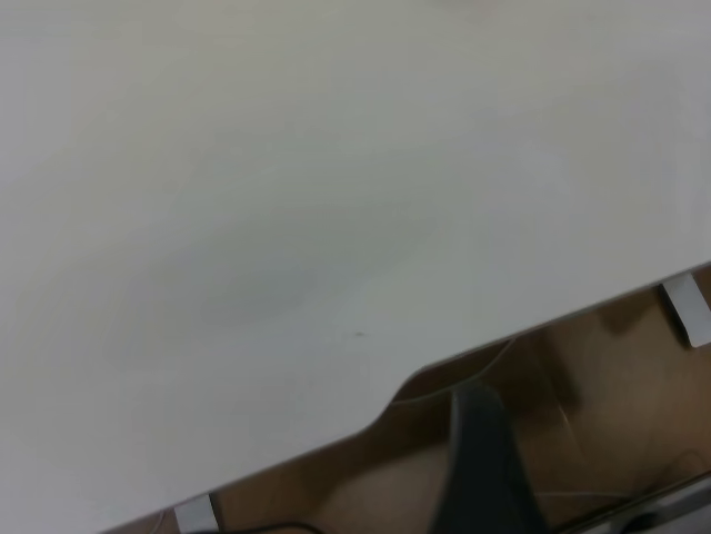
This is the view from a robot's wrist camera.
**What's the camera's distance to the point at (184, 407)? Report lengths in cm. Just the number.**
44.4

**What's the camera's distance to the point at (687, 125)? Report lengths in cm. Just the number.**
51.1

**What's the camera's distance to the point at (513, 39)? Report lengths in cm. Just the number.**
53.0

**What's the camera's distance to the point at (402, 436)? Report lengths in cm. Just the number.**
121.4

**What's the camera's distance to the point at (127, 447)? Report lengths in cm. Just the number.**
43.7

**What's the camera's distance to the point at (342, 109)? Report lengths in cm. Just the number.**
51.1

